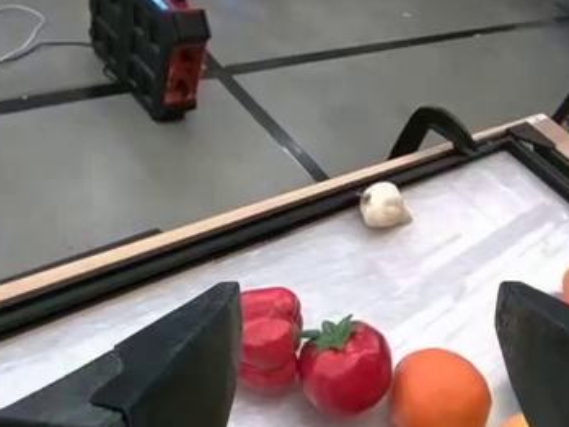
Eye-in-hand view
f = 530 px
* **measured depth of the surface at (449, 400):** 377 millimeters
* **the surface at (193, 321)/the surface at (335, 23) farther from lens:** the surface at (335, 23)
* **the surface at (39, 56) depth from viewpoint:** 2137 millimeters
* **the surface at (74, 233) camera distance:** 1586 millimeters
* **the surface at (439, 269) depth value:** 559 millimeters
* **the surface at (411, 220) observed depth:** 597 millimeters
